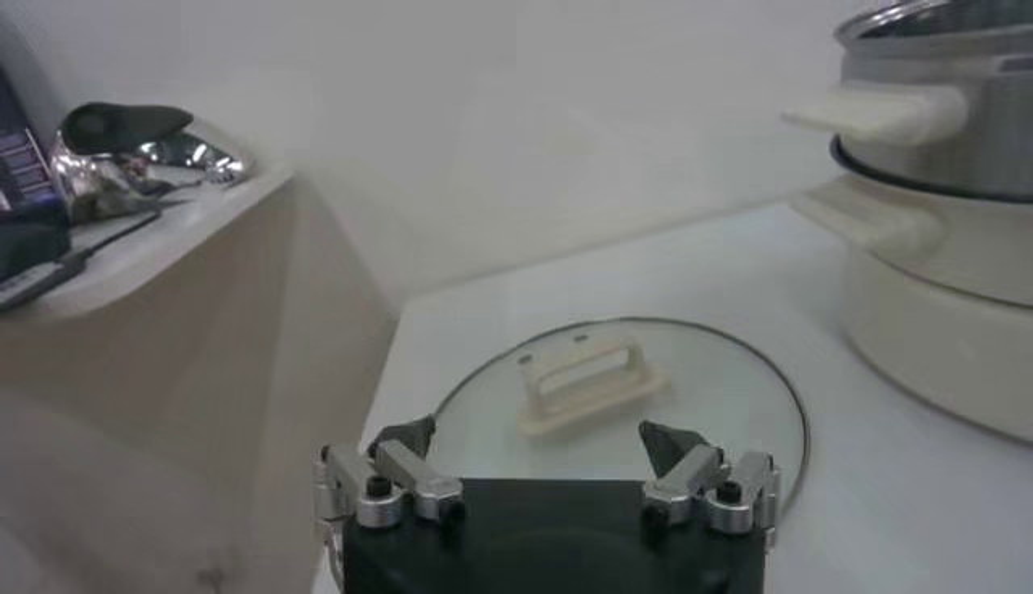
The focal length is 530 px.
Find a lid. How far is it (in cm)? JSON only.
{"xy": [539, 420], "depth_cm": 37.7}
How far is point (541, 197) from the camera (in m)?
0.644
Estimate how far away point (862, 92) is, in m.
0.282
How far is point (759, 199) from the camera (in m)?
0.659
